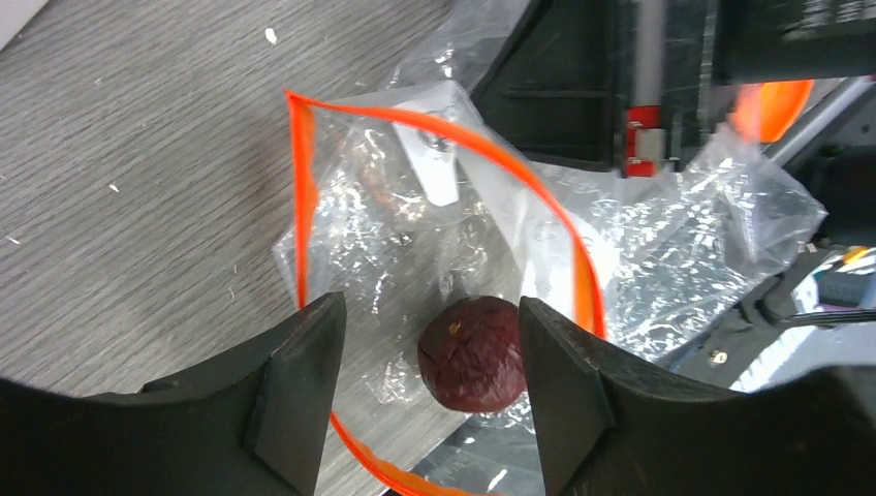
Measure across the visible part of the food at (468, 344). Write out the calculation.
Physical size ≈ 4.7 cm
Opposite edges: (463, 300), (476, 412)
Size in pixels = √((476 - 463)² + (412 - 300)²) = 113 px
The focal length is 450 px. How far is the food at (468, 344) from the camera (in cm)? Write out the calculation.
Depth = focal length × physical size / size in pixels = 450 × 4.7 / 113 = 18.7 cm
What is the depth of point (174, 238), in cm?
16.7
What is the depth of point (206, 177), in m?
0.169
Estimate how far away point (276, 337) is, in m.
0.103
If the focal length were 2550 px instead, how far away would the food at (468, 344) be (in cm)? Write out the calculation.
Depth = focal length × physical size / size in pixels = 2550 × 4.7 / 113 = 106.1 cm
